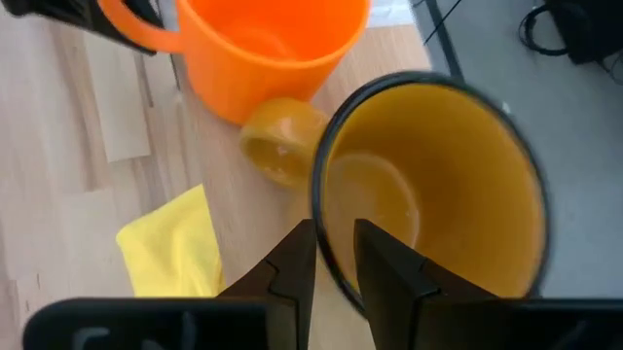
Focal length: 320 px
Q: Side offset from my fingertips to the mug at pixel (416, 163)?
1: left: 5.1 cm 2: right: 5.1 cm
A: 2
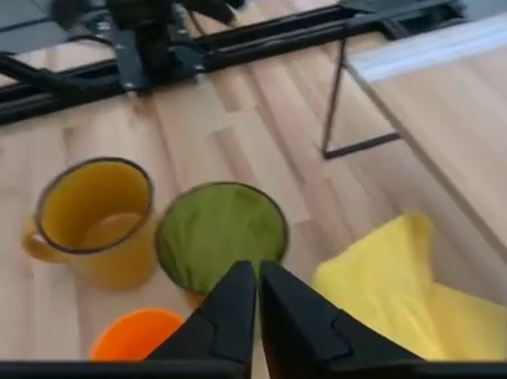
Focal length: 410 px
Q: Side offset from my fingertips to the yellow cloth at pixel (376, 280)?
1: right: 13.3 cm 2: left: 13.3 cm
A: 1
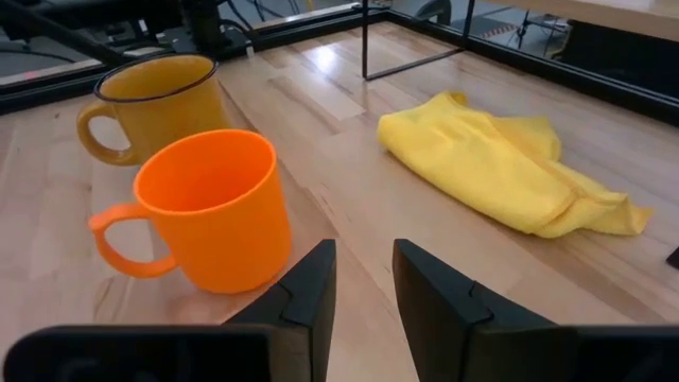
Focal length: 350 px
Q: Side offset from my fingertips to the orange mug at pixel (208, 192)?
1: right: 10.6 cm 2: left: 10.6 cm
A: 2
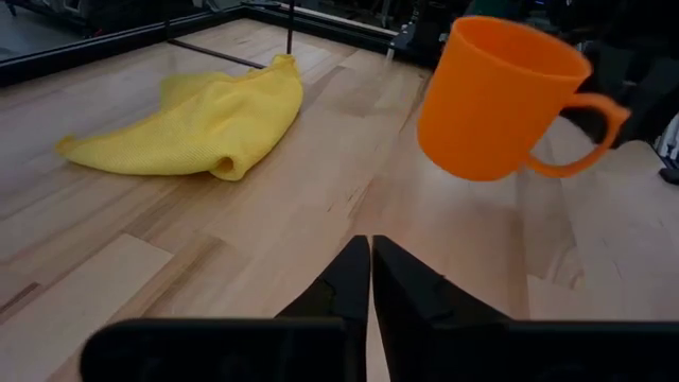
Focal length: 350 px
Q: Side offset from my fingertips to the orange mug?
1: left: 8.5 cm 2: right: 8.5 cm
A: 2
